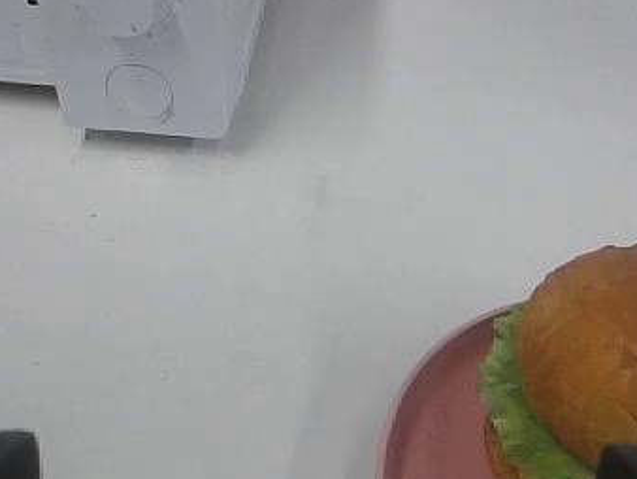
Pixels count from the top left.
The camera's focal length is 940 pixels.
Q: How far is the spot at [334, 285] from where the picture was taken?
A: Approximately 46.3 centimetres
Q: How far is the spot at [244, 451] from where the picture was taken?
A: Approximately 39.7 centimetres
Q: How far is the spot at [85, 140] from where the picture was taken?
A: Approximately 53.6 centimetres
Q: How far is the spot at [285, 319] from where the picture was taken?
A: Approximately 44.7 centimetres
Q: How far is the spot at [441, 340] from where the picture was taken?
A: Approximately 40.2 centimetres
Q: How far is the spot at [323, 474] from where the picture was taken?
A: Approximately 39.0 centimetres
